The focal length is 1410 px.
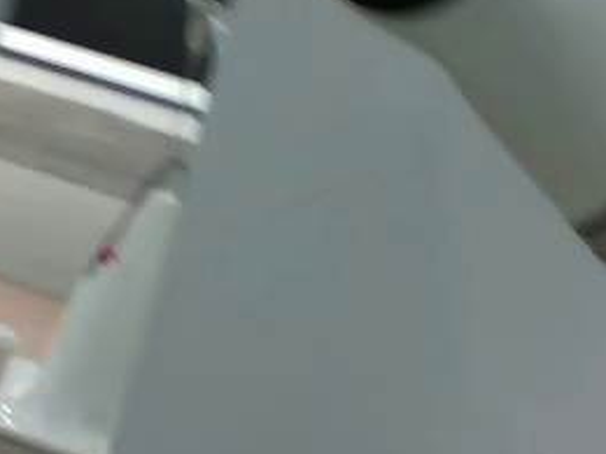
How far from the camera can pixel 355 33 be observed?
805 millimetres

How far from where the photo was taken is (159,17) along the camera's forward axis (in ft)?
17.566

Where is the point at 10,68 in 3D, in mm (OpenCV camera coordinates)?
(-1182, -641, 5659)

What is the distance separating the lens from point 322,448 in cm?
83.6

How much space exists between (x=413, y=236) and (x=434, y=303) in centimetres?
4.1

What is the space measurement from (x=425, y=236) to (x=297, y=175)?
0.082m

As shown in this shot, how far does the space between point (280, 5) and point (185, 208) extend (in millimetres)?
134

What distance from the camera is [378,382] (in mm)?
824

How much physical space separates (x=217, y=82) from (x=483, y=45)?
40.0 centimetres

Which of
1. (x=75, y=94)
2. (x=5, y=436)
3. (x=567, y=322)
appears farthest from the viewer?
(x=75, y=94)

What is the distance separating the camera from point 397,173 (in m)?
0.808

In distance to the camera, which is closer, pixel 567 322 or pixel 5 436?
pixel 567 322

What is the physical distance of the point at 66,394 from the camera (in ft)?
6.593

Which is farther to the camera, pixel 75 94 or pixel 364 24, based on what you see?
pixel 75 94

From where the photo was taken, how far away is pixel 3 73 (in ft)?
18.337

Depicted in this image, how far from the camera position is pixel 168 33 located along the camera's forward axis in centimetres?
535.1

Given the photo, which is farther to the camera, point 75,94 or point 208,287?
point 75,94

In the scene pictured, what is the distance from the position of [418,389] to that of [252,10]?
241 mm

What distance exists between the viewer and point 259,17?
81.8 centimetres

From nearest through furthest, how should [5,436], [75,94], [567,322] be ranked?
1. [567,322]
2. [5,436]
3. [75,94]

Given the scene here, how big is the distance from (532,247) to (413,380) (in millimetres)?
103

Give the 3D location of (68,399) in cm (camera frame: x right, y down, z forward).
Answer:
(-33.5, 24.7, 200.9)

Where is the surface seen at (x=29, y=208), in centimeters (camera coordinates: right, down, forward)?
(-78.4, -5.3, 401.0)
